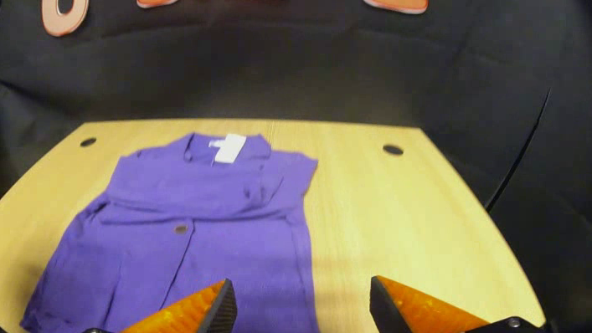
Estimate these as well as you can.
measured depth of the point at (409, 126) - 74.4 cm
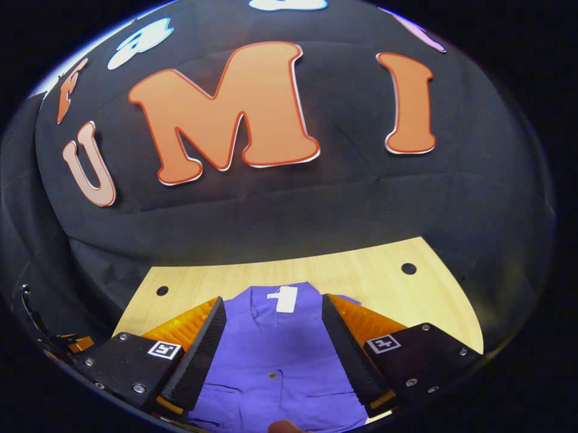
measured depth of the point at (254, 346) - 34.4 cm
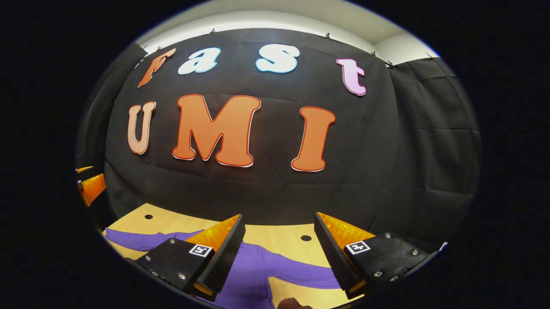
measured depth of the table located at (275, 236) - 56.9 cm
